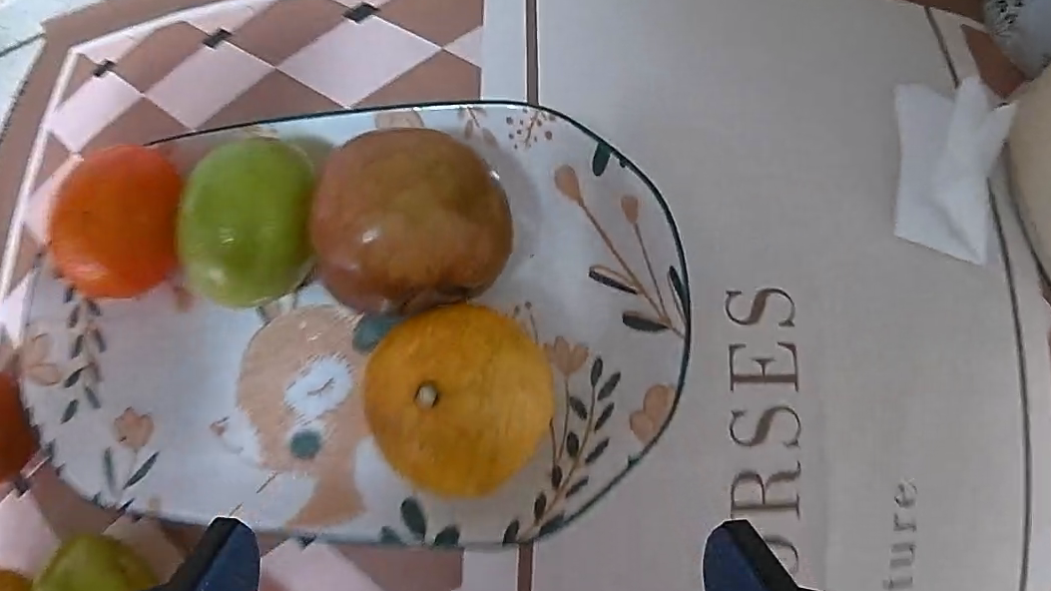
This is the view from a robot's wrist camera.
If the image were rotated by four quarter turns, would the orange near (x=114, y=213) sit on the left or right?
left

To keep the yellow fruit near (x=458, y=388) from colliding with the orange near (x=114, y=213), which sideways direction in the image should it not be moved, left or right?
left

